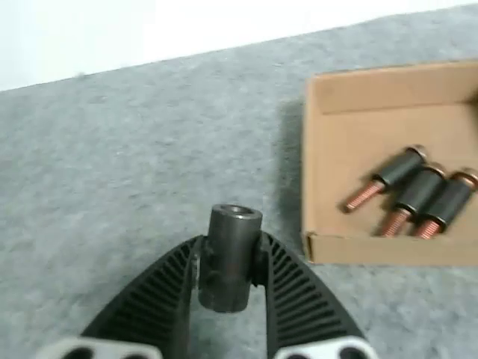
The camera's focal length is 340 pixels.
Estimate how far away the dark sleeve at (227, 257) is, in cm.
12.3
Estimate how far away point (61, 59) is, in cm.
43.8
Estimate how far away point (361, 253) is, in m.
0.203
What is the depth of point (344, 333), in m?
0.082
